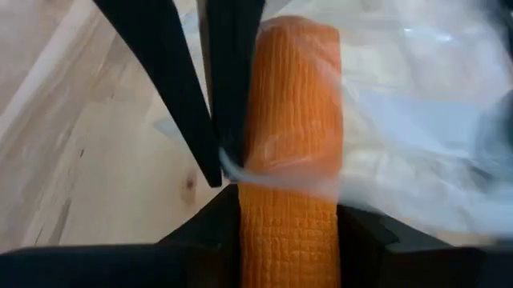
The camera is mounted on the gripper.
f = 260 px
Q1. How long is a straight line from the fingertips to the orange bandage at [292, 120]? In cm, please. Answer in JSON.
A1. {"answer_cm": 3.9}

